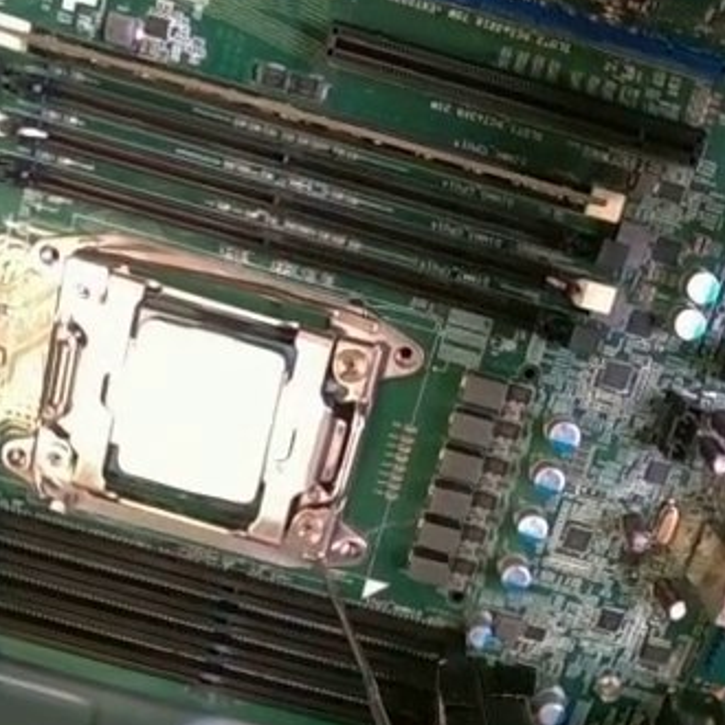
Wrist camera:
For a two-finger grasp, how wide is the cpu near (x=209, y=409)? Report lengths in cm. It measures about 4.2 centimeters.
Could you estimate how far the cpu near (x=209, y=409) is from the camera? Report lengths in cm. 22.1 centimeters.
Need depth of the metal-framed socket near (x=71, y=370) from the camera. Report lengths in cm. Somewhere near 22.1 centimeters.
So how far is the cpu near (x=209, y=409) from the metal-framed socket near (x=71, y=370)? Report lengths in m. Just about 0.037 meters.
